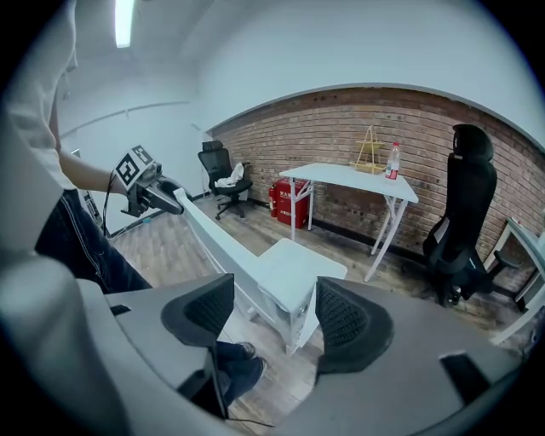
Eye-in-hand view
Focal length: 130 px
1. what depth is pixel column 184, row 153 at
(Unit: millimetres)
2194 mm
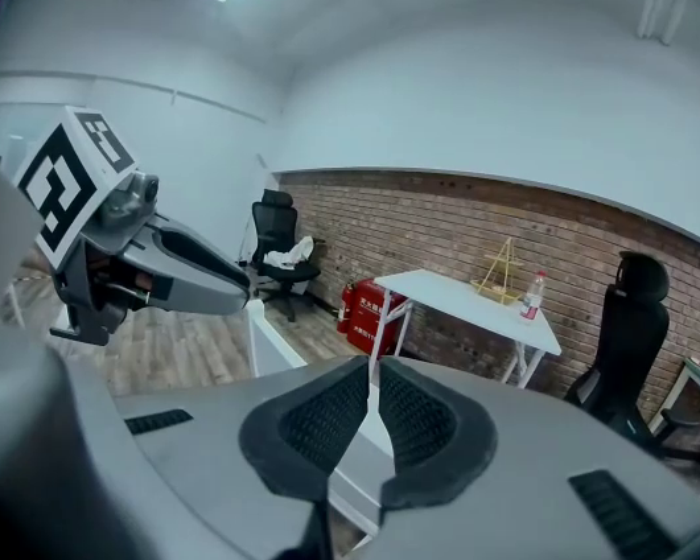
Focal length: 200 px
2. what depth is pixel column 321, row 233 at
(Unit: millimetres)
2061 mm
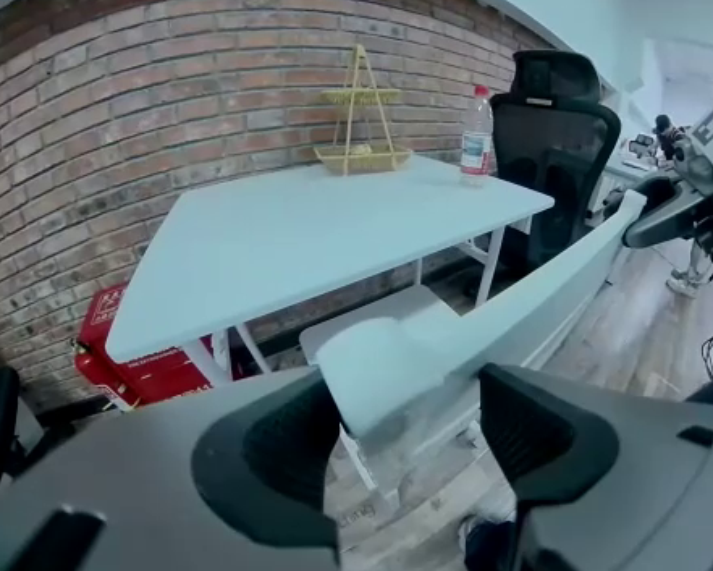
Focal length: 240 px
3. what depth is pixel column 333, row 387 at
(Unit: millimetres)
79 mm
